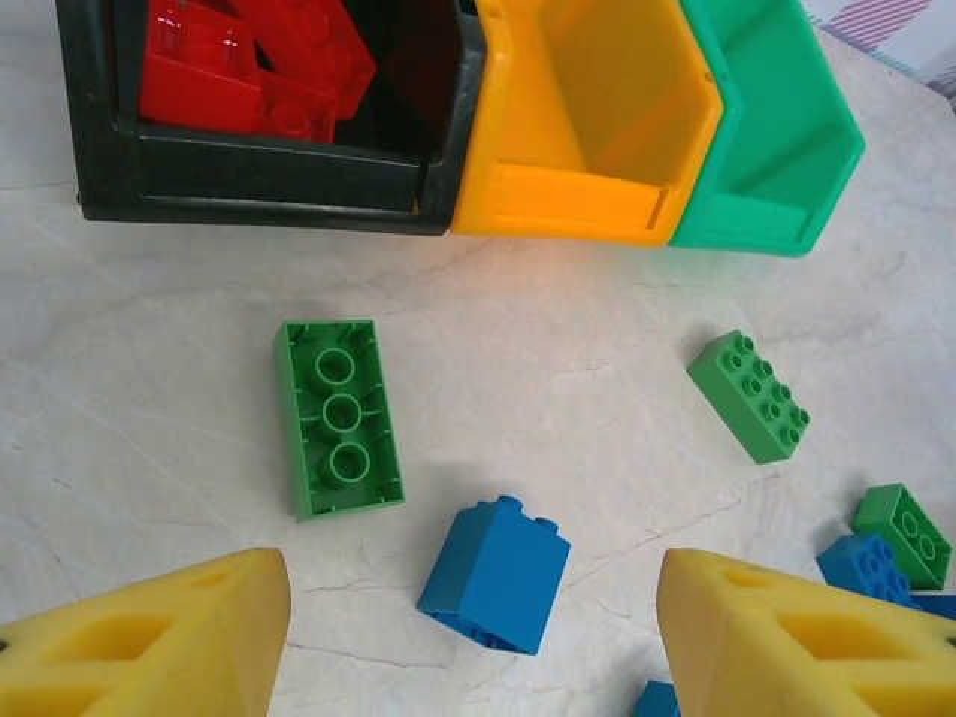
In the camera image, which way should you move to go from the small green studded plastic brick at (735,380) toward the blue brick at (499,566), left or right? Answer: left
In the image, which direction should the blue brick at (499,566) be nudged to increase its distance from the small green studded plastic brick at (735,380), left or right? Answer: left
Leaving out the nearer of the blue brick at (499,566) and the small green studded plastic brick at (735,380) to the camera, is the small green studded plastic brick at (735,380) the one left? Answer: yes
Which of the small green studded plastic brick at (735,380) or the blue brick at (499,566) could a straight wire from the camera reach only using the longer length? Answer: the small green studded plastic brick
